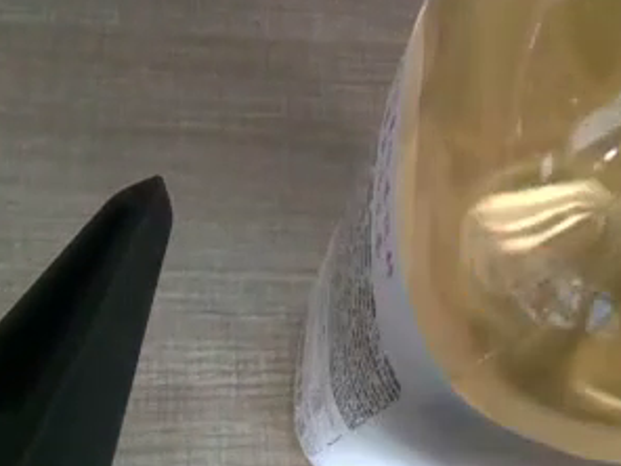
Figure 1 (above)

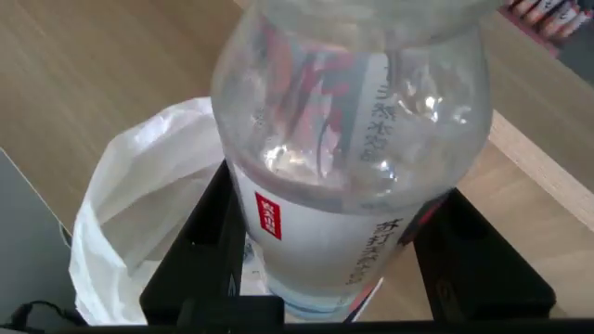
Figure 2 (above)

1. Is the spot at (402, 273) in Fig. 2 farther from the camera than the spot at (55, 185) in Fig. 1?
Yes
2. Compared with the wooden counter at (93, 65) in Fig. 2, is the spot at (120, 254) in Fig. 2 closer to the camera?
Yes
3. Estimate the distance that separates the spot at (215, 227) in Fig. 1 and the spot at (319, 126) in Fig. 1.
0.044m
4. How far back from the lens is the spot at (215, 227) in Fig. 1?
0.187m
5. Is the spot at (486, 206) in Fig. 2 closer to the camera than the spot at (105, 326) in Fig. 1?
No
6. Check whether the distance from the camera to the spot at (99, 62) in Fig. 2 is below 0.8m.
Yes
